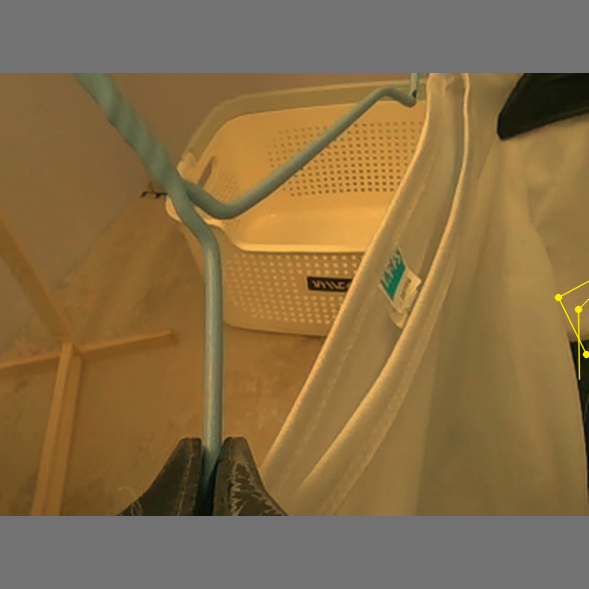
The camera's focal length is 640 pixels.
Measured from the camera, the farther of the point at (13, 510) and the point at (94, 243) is the point at (94, 243).
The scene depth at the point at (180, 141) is 1.060 metres.
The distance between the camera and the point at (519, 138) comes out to 0.382 metres.
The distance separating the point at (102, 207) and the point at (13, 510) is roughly 0.521 metres.
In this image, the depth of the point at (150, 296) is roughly 0.919 metres.
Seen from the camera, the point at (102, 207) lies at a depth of 1.043 metres.
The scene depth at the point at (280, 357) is 0.797 metres.
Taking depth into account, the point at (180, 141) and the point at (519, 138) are 0.766 metres apart.
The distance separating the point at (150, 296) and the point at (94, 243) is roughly 0.184 metres.
